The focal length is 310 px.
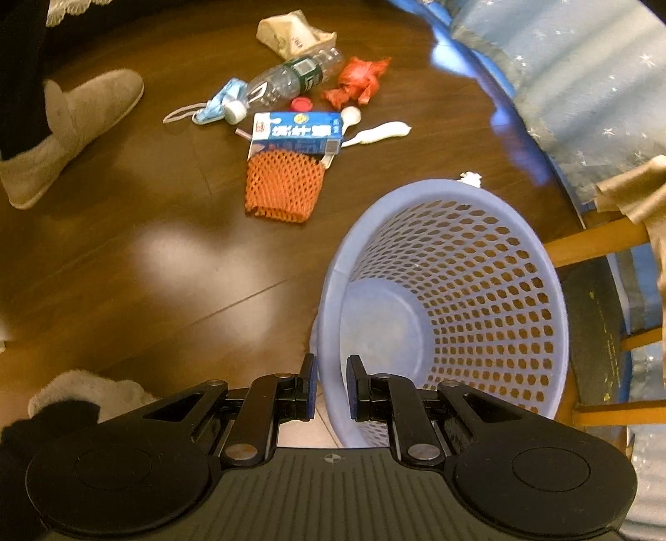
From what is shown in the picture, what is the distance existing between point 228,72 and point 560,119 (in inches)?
26.66

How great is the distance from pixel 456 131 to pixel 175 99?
49.7 cm

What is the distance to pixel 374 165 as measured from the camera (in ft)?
1.448

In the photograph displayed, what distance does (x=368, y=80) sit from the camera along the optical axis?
1.386ft

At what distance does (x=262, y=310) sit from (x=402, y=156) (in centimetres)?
31.8

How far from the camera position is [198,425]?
6.5 cm

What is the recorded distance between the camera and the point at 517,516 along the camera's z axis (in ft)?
0.114

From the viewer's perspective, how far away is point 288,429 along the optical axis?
13.58 inches

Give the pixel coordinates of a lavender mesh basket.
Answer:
(541, 291)

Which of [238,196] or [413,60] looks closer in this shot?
[238,196]

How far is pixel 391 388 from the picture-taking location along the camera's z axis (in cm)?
8.8

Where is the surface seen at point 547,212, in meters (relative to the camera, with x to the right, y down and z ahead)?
(0.480, -0.173, 0.557)

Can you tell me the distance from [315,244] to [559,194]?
63.1cm

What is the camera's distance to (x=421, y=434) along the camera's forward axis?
64 mm

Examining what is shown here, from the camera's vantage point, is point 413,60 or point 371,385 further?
point 413,60

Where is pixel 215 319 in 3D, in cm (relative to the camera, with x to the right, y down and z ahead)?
(-12.9, 3.2, 34.7)

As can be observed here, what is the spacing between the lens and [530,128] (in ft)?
1.811

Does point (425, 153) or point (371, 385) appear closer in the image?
point (371, 385)
